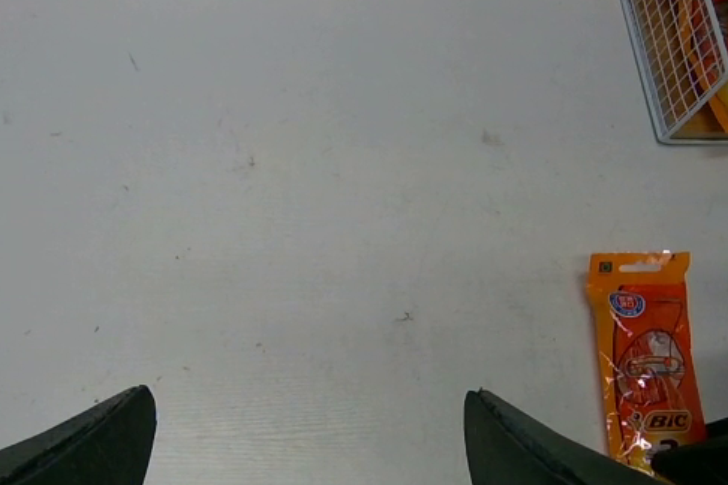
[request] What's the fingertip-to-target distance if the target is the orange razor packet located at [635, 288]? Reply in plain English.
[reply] The Euclidean distance from the gripper fingertips to the orange razor packet located at [635, 288] is 356 millimetres.
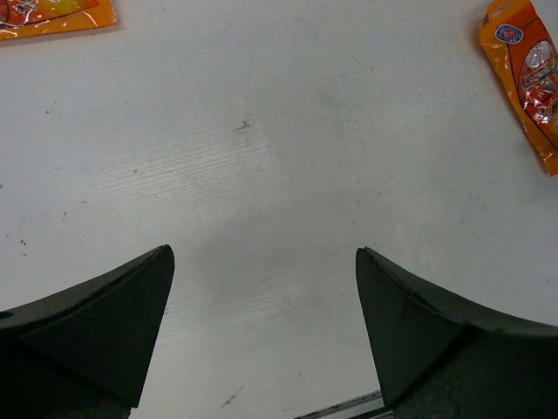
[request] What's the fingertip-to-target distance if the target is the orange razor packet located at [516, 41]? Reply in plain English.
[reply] The Euclidean distance from the gripper fingertips to the orange razor packet located at [516, 41] is 350 millimetres.
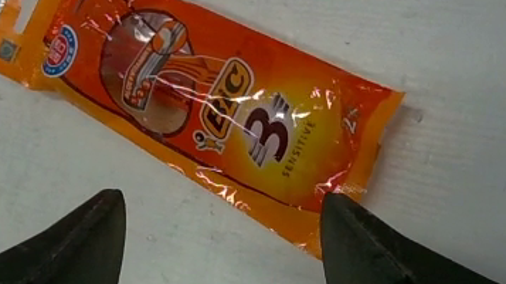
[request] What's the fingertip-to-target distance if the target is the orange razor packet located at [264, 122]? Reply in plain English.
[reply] The Euclidean distance from the gripper fingertips to the orange razor packet located at [264, 122] is 77 millimetres.
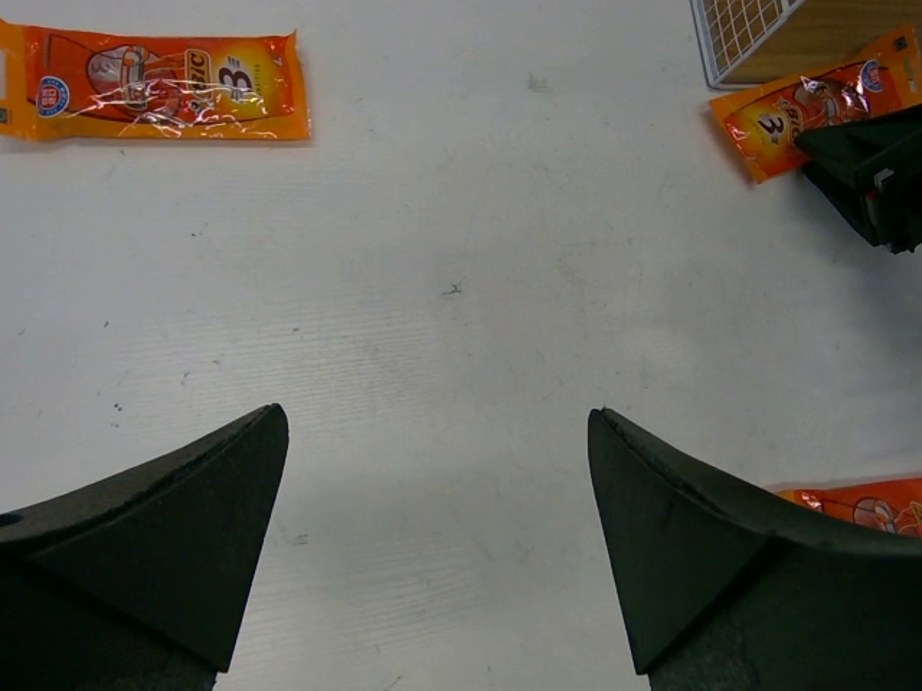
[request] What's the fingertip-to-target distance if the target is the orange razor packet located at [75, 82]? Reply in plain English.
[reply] The Euclidean distance from the gripper fingertips to the orange razor packet located at [75, 82] is 342 millimetres.
